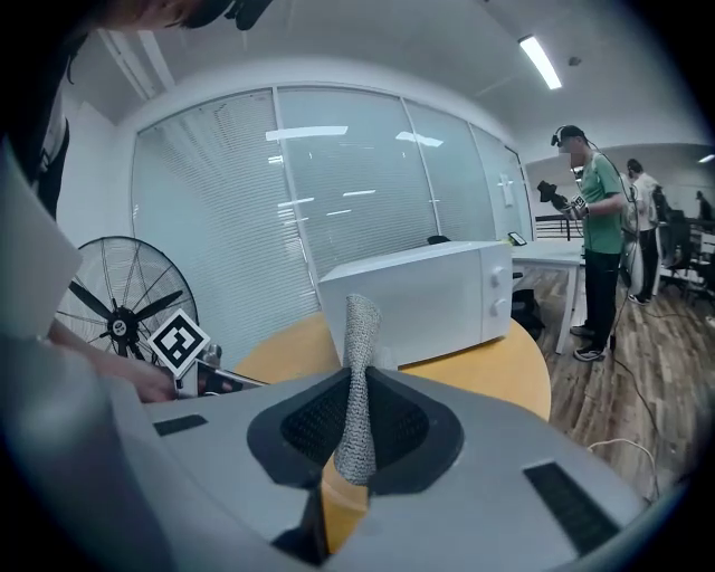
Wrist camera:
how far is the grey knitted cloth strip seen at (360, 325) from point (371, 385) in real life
1.5 in.

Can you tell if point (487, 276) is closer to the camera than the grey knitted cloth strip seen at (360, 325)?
No.

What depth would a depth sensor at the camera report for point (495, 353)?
13.0 in.

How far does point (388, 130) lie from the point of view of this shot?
41.8 in.

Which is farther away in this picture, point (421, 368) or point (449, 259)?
Point (421, 368).

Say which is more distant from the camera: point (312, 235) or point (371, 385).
Point (312, 235).

